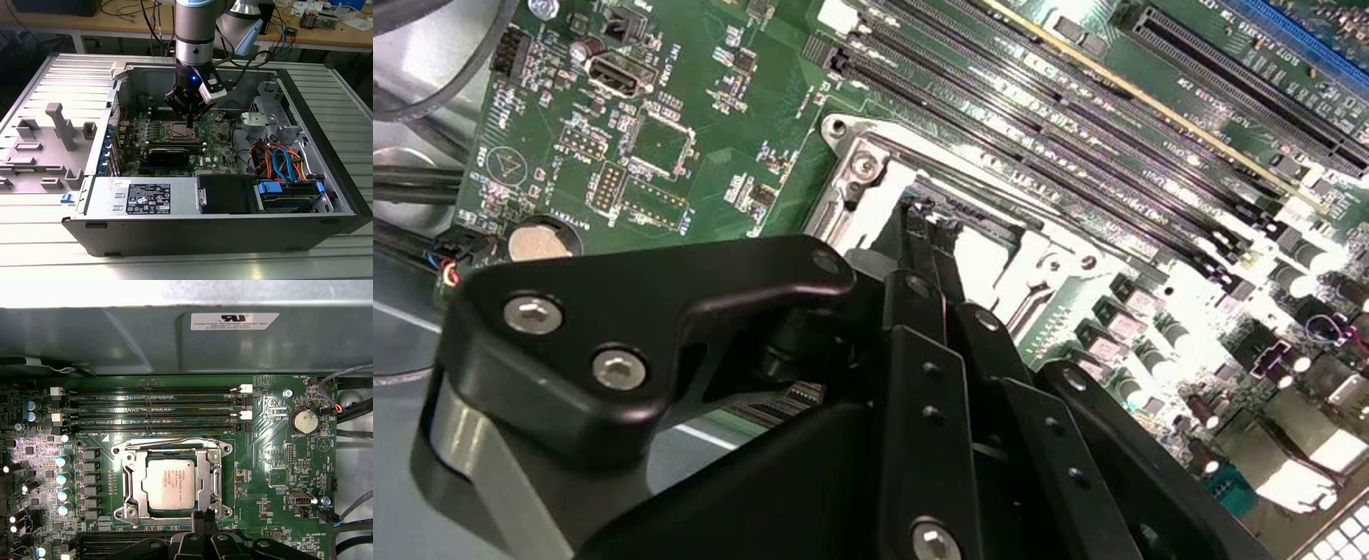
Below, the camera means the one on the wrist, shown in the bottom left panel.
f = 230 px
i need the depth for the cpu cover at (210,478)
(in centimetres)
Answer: It's about 19.2 centimetres away.
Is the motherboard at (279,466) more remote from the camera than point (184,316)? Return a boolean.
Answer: true
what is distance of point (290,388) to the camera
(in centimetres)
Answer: 19.6 centimetres or so.
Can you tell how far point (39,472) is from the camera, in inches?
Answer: The camera is 7.8 inches from point (39,472).
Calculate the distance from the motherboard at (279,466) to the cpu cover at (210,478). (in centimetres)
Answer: 6.2 centimetres
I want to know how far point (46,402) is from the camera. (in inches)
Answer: Approximately 7.6 inches.
